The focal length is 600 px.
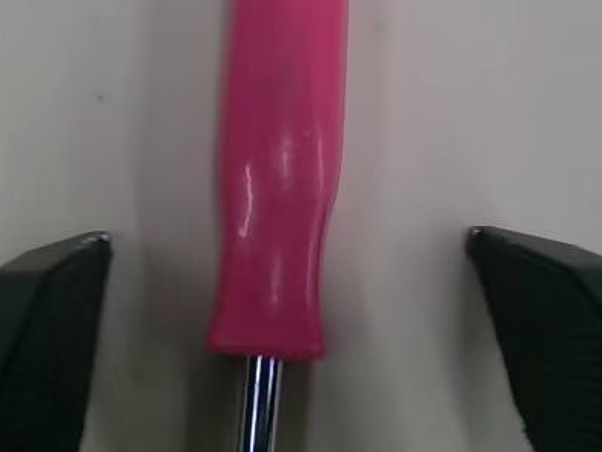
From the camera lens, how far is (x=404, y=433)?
0.10 metres

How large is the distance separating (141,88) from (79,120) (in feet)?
0.04

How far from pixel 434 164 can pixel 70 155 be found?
0.206 feet

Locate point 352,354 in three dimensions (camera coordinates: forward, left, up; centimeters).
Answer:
(9.9, -0.8, -2.1)

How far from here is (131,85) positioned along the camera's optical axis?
4.02 inches

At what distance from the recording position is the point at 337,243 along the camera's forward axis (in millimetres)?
102

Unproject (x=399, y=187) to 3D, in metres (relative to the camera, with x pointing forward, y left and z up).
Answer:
(0.104, -0.017, 0.007)

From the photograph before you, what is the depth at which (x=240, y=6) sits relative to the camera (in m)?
0.10

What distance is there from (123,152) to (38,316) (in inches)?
1.66

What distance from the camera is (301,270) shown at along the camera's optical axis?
88 millimetres

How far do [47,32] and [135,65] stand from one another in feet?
0.06

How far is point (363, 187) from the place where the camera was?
10.4cm

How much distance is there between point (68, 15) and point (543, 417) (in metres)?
0.10

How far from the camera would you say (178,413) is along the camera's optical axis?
95mm

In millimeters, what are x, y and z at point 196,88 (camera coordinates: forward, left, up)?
(104, 19, 25)

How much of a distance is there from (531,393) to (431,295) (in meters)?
0.02

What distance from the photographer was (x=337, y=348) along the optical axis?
3.89 inches

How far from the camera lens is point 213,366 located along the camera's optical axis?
97 mm
